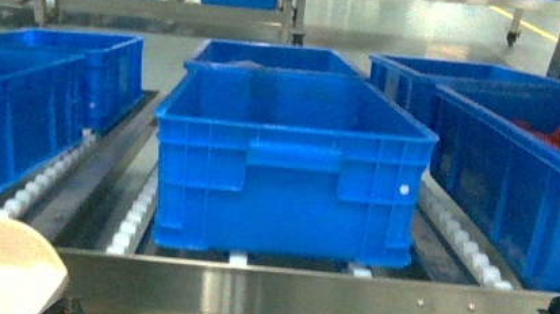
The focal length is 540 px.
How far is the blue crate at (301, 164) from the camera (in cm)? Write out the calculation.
True size ~ 29.1 cm
Edges: (160, 153), (421, 175)
Size in the image = sqrt((421 - 160)**2 + (175 - 153)**2) = 262 px
Distance = focal length * true size / size in the image = 540 * 29.1 / 262 = 60.0 cm
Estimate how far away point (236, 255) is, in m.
0.655
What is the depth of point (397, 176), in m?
0.607
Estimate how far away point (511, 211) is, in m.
0.701
